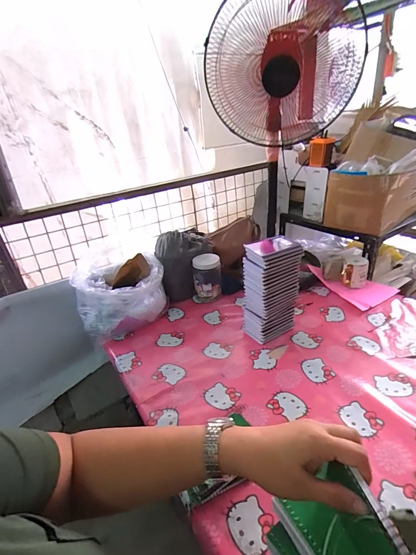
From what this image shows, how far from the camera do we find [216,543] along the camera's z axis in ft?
1.636

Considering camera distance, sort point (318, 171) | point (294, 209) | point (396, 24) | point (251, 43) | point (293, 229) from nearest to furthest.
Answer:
point (251, 43) → point (318, 171) → point (294, 209) → point (293, 229) → point (396, 24)

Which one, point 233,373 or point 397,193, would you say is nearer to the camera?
point 233,373

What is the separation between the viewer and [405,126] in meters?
1.057

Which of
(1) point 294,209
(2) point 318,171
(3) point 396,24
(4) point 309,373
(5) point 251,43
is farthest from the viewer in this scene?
(3) point 396,24

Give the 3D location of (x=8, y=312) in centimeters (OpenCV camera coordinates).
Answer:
(-62.9, 10.9, 98.6)

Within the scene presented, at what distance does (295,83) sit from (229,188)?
0.548 m

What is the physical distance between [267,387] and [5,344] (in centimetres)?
82.9

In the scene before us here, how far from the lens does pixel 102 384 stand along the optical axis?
1.133 meters

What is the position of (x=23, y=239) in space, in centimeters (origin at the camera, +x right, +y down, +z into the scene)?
(-55.7, -11.6, 94.5)

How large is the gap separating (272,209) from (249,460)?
1232mm

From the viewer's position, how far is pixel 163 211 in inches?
46.71

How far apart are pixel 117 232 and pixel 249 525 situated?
916 mm

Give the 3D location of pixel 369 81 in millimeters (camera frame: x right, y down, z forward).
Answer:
(1085, -1311, 2094)

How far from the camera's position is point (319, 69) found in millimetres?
2277

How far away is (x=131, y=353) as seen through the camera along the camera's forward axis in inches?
36.11

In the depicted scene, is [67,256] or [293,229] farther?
[293,229]

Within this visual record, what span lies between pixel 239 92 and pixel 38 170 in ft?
3.288

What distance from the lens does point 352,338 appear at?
2.940ft

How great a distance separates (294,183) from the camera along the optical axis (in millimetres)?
1326

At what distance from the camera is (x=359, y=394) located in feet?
2.370

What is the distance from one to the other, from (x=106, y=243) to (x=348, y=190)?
0.881 metres

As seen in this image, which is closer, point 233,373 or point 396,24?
point 233,373
